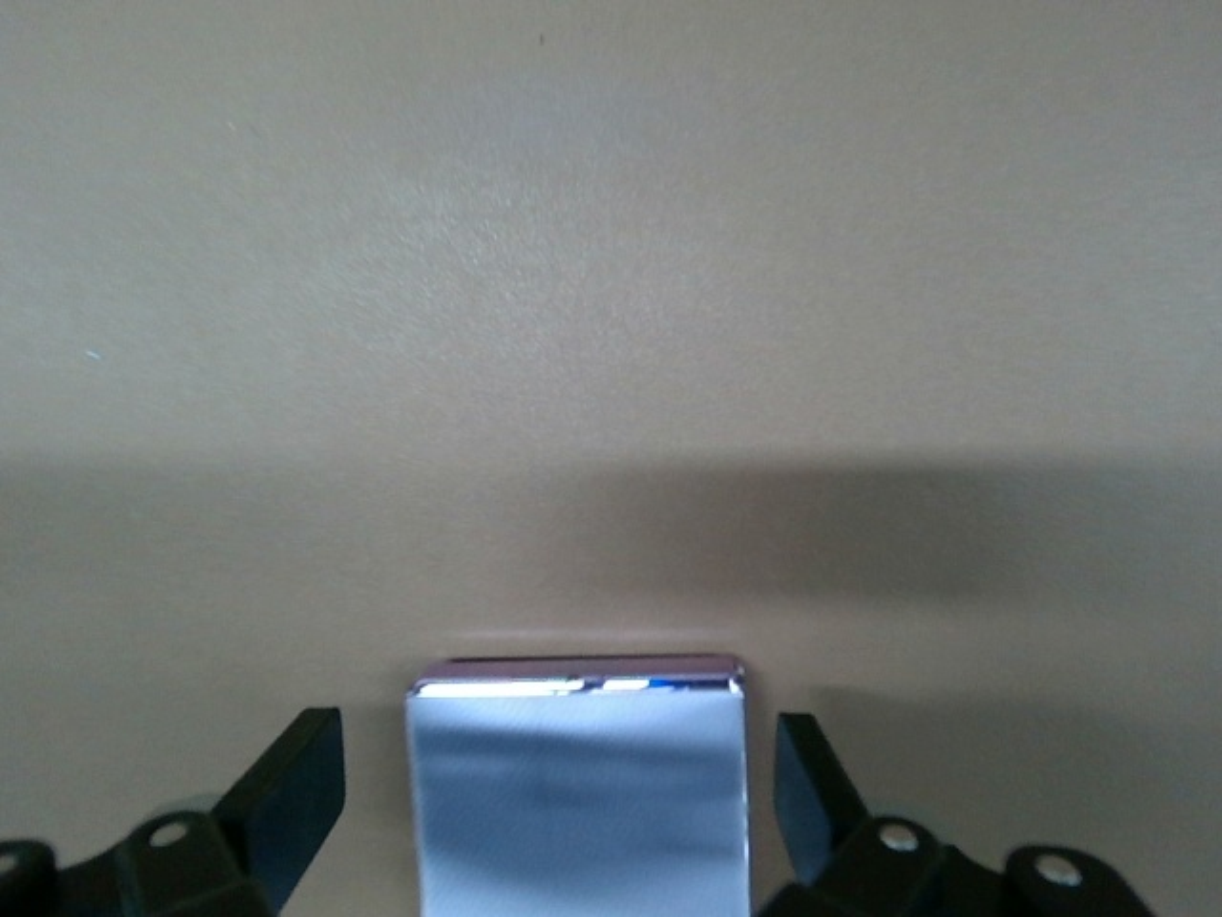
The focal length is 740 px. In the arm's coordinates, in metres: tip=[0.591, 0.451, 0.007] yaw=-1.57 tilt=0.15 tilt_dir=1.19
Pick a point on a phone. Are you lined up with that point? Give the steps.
Phone: pixel (577, 791)
Going straight down, the gripper lands at: (567, 730)
Error right in the image ≈ 0.003 m
Error up in the image ≈ -0.012 m
Image right, in the arm's axes = (cos(yaw), sin(yaw)) = (cos(-1.57), sin(-1.57)) = (0.001, -1.000)
Image up, in the arm's axes = (-sin(yaw), cos(yaw)) = (1.000, 0.001)
Move = error right × image right + error up × image up = 0.003 × (0.001, -1.000) + (-0.012) × (1.000, 0.001) = (-0.012, -0.003) m
Goal = tip + move = (0.591, 0.451) + (-0.012, -0.003) = (0.579, 0.448) m
Length of the move = √((-0.012)² + (-0.003)²) = 0.012 m
Lined up (within 0.02 m)? 0.012 < 0.02, so yes
